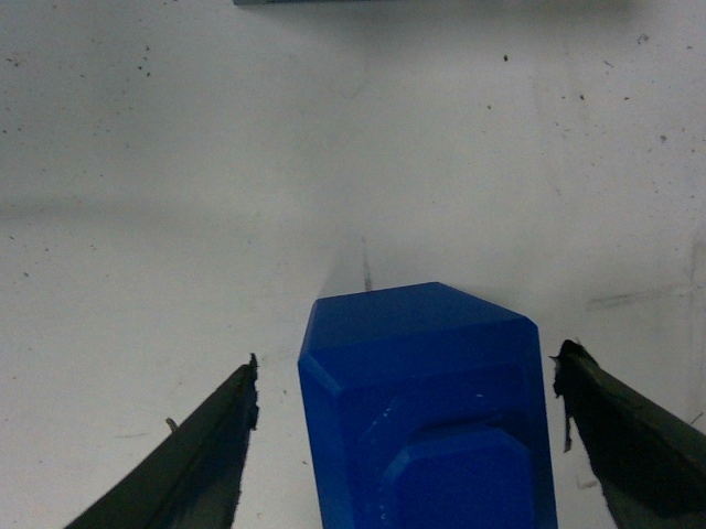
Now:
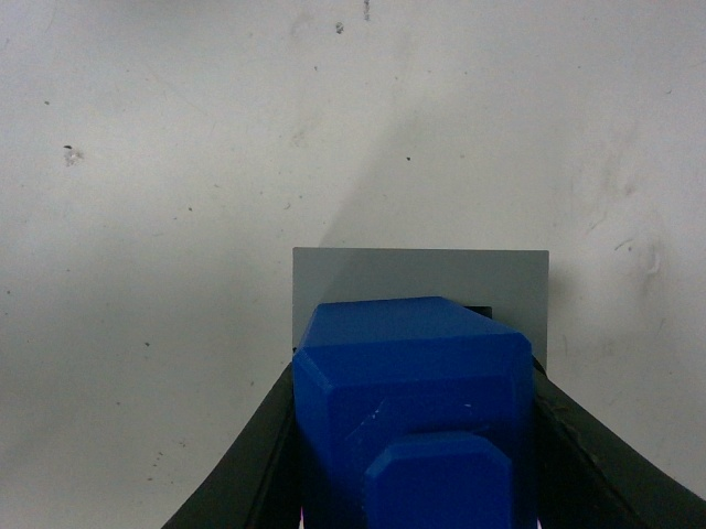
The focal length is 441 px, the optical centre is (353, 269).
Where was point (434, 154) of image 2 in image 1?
out of view
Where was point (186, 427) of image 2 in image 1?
[19, 34]
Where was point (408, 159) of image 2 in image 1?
out of view
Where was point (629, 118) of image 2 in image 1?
out of view
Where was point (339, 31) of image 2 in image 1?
out of view
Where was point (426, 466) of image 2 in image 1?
on the gripper
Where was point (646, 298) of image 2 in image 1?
out of view
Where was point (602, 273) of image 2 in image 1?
out of view
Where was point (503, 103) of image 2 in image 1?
out of view
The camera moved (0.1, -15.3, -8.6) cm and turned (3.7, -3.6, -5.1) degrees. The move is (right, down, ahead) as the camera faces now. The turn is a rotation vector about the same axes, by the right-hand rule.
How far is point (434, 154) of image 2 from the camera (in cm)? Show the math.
Match in image 1: out of view, so can't triangulate
Estimated depth ≈ 23.0 cm
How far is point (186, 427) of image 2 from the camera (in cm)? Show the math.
Match in image 1: (19, 34)
Lens distortion: small
Corrected for the turn = (19, 34) rotated by (-3.7, 3.6, 5.1) degrees = (89, 53)
Shift in y = 53 - 427 = -374 px
Pixels from centre = 53 - 269 = -216 px
Depth = (focal length * move down - pixels from centre * move ahead) / shift = (441 * (-15.3) - (-216) * (-8.6)) / (-374) = (-6747.3 - 1857.6) / (-374) = -8604.9 / (-374) = 23.0 cm
